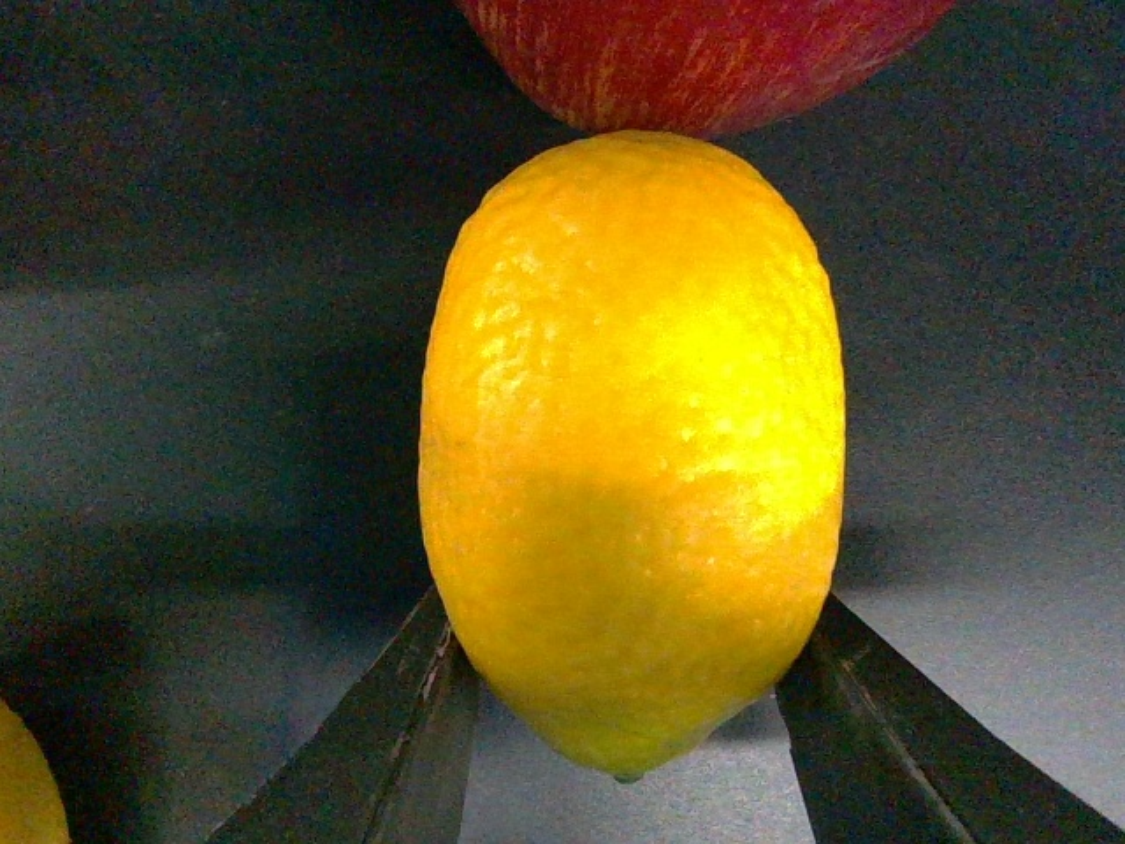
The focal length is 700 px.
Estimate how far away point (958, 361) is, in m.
0.109
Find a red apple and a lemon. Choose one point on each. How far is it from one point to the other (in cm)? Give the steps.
Red apple: pixel (704, 60), depth ~ 6.7 cm
Lemon: pixel (633, 458), depth ~ 6.5 cm
Difference across the image ~ 3.9 cm
Depth difference = 6.7 - 6.5 = 0.2 cm
Straight-line distance = sqrt(difference across the image**2 + depth difference**2) = sqrt(3.9**2 + 0.2**2) = 3.9 cm
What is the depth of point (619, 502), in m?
0.066
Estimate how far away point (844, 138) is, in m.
0.109
